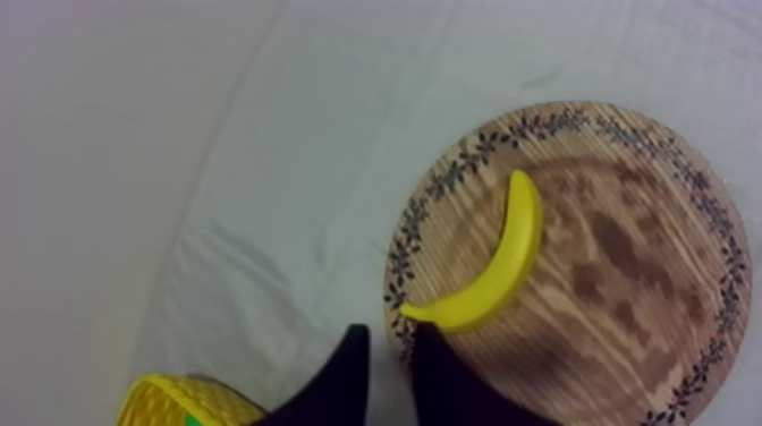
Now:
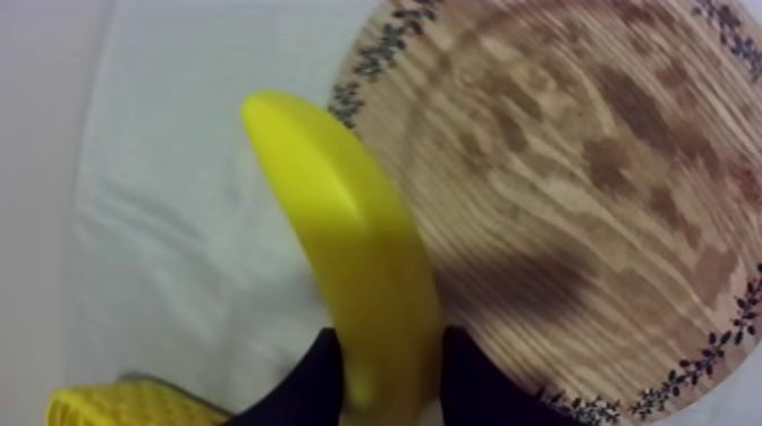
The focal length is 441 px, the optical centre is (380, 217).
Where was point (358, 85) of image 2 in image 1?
[427, 201]
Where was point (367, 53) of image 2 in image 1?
[437, 180]
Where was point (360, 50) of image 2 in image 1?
[432, 176]
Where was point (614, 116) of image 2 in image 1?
[598, 247]
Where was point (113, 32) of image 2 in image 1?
[239, 106]
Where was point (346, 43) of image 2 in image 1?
[424, 169]
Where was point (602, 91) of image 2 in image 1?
[593, 229]
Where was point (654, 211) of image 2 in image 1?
[617, 317]
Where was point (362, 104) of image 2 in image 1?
[427, 215]
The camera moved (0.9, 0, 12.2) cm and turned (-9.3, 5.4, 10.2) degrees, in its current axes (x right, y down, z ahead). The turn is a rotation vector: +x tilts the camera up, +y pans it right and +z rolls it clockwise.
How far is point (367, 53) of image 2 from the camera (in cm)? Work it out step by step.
In image 1: (437, 180)
Lens distortion: too large to triangulate
Depth ≈ 26.7 cm
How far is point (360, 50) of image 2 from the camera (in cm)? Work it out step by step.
In image 1: (432, 176)
Lens distortion: too large to triangulate
Depth ≈ 26.8 cm
